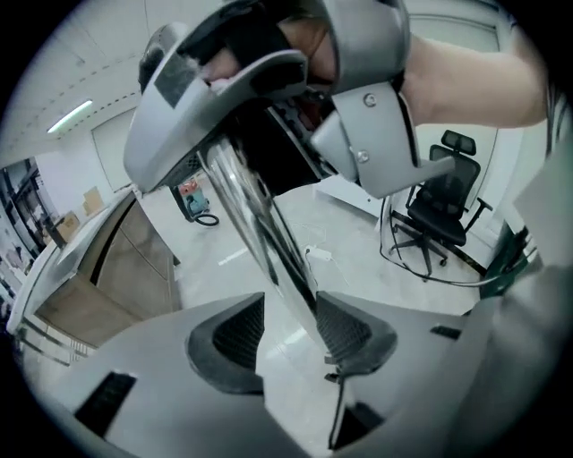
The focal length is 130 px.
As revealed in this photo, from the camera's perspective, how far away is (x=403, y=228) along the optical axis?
1.13 m

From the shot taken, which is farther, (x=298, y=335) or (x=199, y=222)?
(x=199, y=222)

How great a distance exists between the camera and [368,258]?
1.02 meters

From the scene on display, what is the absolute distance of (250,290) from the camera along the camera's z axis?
0.86 metres

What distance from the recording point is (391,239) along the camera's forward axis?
46.06 inches

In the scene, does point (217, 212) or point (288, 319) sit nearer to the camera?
point (288, 319)

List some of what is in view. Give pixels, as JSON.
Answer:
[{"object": "office chair", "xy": [439, 214]}]

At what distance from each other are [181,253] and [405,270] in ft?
6.73

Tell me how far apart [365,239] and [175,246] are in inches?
77.10

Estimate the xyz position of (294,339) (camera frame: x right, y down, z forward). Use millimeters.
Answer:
(28, 611, 618)

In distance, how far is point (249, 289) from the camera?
0.87 m

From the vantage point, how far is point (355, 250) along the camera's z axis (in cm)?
110.3

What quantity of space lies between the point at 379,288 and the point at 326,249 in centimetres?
51.6

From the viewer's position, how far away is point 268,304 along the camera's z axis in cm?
78.3

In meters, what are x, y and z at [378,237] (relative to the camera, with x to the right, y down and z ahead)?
(0.885, 0.092, 1.201)

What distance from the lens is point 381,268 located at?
36.76 inches

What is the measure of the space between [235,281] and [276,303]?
0.35 metres

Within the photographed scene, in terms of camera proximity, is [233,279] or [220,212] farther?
[220,212]
